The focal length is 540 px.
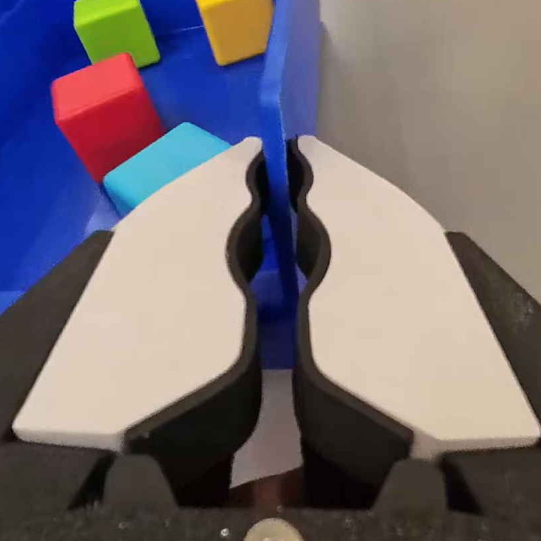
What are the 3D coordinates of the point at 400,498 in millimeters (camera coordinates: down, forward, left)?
(23, 61, -14)

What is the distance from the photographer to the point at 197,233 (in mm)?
95

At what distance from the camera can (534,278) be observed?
0.665ft

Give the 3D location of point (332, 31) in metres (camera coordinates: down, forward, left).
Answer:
(-0.158, 0.328, -0.040)

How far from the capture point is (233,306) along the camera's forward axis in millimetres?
82

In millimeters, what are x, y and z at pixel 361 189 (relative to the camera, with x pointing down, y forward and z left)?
(-17, 104, -18)

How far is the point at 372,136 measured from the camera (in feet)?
0.87

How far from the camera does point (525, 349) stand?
0.08 meters

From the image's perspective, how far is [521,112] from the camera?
0.830 feet

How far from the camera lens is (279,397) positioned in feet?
0.65

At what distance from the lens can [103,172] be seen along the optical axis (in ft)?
0.83

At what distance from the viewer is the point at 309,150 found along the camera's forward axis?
0.12 m
